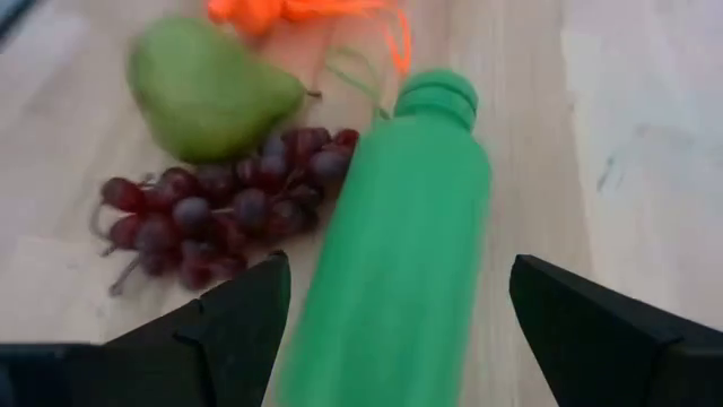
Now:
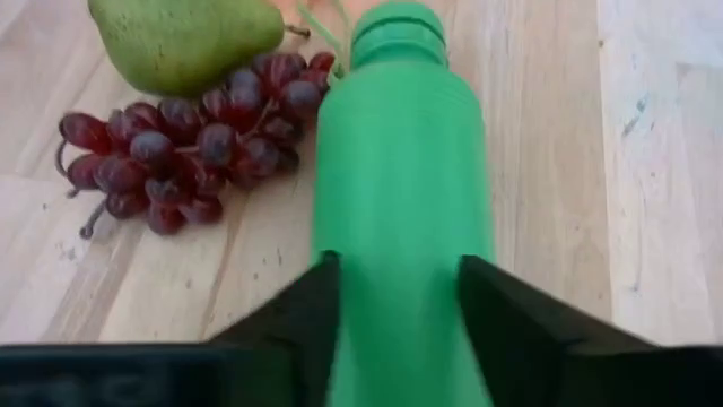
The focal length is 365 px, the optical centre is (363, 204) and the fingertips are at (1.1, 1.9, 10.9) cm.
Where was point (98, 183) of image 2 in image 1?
[136, 244]
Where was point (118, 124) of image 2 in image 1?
[155, 189]
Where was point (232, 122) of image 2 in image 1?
[262, 187]
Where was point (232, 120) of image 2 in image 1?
[262, 184]
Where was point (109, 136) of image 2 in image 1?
[145, 199]
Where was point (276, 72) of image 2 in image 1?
[302, 143]
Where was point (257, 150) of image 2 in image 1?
[283, 212]
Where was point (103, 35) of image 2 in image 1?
[145, 108]
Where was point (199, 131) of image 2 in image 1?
[232, 195]
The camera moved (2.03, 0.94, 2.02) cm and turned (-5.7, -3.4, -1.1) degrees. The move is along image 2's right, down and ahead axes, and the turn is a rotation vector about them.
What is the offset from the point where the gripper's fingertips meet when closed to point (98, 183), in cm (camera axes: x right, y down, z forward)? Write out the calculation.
Match in image 1: (136, 244)
Lens distortion: small
Corrected for the turn = (136, 244) rotated by (5.7, 3.4, 1.1) degrees = (166, 203)
Disparity in x = 166 - 98 = 68 px
Pixels from centre = 166 - 363 = -197 px
Depth = (focal length * move right - pixels from centre * move ahead) / disparity = (365 * 2.03 - (-197) * 2.02) / 68 = (740.95 - (-397.94)) / 68 = 1138.89 / 68 = 16.7 cm
Right of the camera ≈ -12.3 cm
Down from the camera ≈ -0.9 cm
Offset = (right, down, depth) - fingertips = (-12.3, -0.9, 16.7) - (1.1, 1.9, 10.9) = (-13.4, -2.8, 5.8) cm
Between the fingers? no
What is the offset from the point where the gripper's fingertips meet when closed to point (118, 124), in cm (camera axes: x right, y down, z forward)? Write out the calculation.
Match in image 1: (155, 189)
Lens distortion: small
Corrected for the turn = (155, 189) rotated by (5.7, 3.4, 1.1) degrees = (182, 150)
Disparity in x = 182 - 118 = 64 px
Pixels from centre = 182 - 363 = -181 px
Depth = (focal length * move right - pixels from centre * move ahead) / disparity = (365 * 2.03 - (-181) * 2.02) / 64 = (740.95 - (-365.62)) / 64 = 1106.57 / 64 = 17.3 cm
Right of the camera ≈ -11.8 cm
Down from the camera ≈ -3.8 cm
Offset = (right, down, depth) - fingertips = (-11.8, -3.8, 17.3) - (1.1, 1.9, 10.9) = (-12.9, -5.7, 6.4) cm
Between the fingers? no
